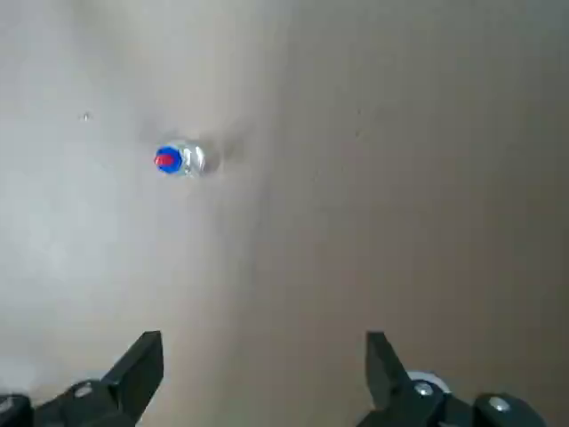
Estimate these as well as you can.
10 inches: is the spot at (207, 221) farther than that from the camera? yes
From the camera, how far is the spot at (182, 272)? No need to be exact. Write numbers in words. twenty-three inches
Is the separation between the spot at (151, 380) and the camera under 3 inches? no
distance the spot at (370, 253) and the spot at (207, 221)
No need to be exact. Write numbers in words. eleven inches
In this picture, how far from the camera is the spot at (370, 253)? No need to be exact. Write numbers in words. twenty-three inches
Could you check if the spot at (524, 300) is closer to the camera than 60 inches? yes
